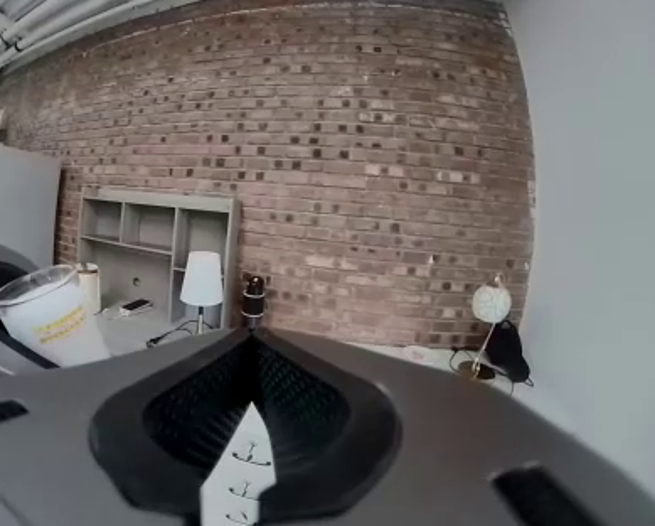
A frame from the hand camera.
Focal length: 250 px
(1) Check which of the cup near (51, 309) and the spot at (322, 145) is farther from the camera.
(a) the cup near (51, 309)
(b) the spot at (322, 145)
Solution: (b) the spot at (322, 145)
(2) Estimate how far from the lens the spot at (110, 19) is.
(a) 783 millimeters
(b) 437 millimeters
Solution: (a) 783 millimeters
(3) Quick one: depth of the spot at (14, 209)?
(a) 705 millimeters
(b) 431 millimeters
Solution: (a) 705 millimeters
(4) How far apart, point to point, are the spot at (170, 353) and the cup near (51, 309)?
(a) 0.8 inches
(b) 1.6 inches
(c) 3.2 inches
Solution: (c) 3.2 inches
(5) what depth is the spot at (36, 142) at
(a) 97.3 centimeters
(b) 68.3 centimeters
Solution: (a) 97.3 centimeters
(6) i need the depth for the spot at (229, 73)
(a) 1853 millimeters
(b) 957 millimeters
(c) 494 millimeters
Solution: (b) 957 millimeters
